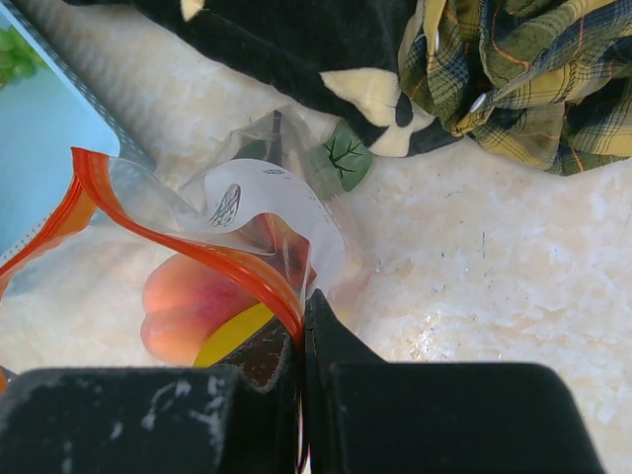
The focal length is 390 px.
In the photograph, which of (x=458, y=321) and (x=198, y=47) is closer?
(x=198, y=47)

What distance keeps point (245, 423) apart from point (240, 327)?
179 mm

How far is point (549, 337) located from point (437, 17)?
29.6 cm

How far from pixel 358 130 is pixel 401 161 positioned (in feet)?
0.217

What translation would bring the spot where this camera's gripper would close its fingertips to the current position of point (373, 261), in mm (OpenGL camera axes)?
(58, 0, -219)

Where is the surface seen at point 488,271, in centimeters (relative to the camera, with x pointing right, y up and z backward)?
(16.1, -2.9, -36.0)

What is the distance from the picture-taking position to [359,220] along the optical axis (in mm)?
370

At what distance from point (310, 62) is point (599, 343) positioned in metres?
0.355

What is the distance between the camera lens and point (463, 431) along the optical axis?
31 millimetres

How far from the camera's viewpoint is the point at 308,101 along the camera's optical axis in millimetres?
327

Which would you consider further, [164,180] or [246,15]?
[164,180]

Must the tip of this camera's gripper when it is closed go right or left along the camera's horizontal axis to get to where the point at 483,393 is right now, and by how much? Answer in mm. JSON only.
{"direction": "right", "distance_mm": 18}

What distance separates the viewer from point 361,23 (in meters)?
0.266

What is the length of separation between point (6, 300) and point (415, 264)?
41.5 centimetres

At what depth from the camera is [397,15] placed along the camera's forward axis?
275mm

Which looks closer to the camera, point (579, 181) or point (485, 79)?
point (485, 79)

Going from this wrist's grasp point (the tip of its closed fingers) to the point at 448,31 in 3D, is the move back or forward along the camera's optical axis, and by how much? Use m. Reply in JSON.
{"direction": "forward", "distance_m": 0.069}

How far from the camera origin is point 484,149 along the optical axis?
365 mm

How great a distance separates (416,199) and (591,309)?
188mm

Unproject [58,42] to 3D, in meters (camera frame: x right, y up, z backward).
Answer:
(-0.270, 0.207, -0.401)

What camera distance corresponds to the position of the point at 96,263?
387mm

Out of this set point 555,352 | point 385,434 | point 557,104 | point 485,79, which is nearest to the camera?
point 385,434

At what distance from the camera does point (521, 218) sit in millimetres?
360

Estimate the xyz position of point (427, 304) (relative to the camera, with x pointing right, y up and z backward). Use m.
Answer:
(0.104, -0.060, -0.363)

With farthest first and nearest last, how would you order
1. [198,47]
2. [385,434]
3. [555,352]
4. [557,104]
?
[555,352]
[198,47]
[557,104]
[385,434]

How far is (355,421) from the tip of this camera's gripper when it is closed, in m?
0.117

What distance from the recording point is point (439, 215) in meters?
0.365
